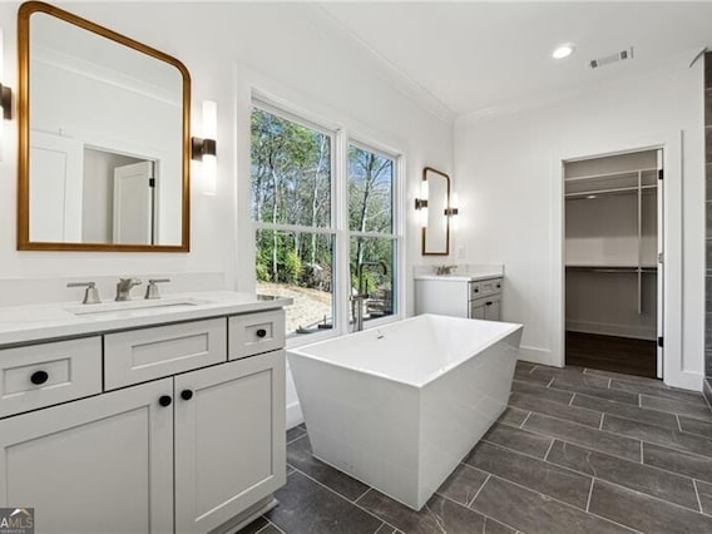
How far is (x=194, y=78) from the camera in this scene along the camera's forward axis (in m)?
1.88

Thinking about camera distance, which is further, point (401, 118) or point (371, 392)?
point (401, 118)

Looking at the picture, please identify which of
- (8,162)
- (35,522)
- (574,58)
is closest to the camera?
(35,522)

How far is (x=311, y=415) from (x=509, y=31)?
9.69 feet

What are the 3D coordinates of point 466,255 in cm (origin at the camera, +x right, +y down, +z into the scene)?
(129, -14, 423)

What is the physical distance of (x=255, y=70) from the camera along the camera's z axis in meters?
2.14

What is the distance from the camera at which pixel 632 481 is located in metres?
1.80

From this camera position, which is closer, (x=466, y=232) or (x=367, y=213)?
(x=367, y=213)

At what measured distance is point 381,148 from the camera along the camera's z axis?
322 centimetres

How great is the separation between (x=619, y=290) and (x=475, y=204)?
8.21 ft

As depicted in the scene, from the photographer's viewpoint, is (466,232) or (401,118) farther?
(466,232)

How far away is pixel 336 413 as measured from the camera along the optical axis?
1.80 meters

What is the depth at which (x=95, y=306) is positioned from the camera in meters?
1.39

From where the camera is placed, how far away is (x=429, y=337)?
3.03 m

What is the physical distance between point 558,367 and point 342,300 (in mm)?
2382

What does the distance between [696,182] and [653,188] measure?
1.68 metres

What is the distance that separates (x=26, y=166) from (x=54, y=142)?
14 centimetres

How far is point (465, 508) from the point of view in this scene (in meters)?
1.62

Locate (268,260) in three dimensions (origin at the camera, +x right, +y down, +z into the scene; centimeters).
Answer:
(-56, -4, 235)

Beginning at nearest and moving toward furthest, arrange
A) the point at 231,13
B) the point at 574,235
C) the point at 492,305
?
the point at 231,13 < the point at 492,305 < the point at 574,235

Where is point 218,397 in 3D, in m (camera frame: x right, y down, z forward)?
(-0.51, 0.49, 1.36)

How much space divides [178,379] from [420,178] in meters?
3.06

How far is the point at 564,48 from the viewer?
2865 mm
